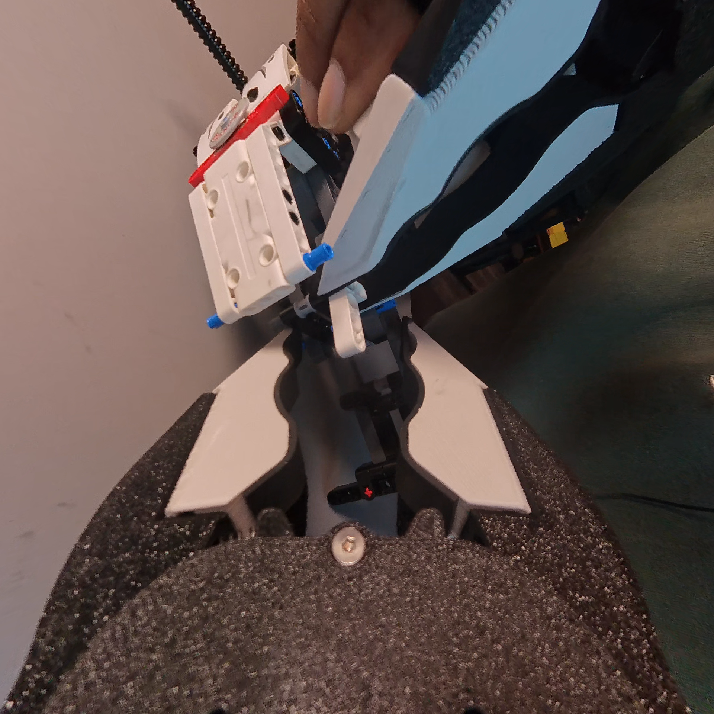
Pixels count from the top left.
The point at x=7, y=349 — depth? About 9 centimetres
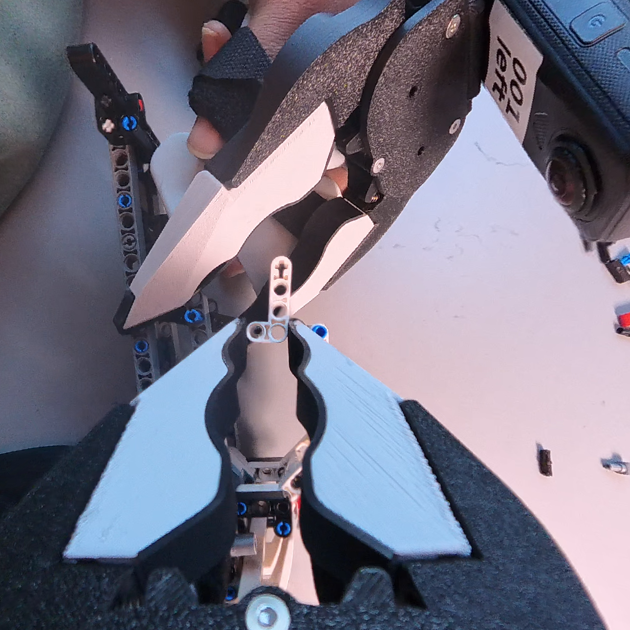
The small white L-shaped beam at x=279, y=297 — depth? About 14 centimetres
